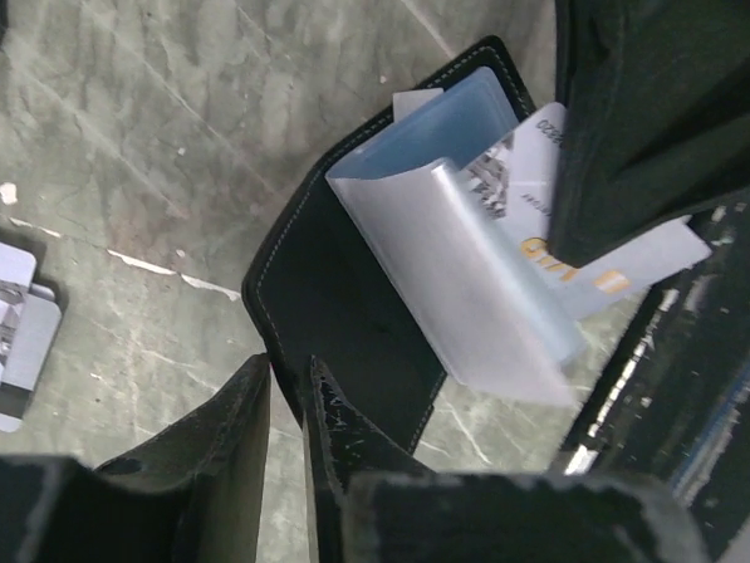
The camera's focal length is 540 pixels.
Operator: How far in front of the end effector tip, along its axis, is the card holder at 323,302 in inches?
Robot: About 1.2 inches along the axis.
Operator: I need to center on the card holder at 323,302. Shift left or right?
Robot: It's right for the card holder at 323,302.
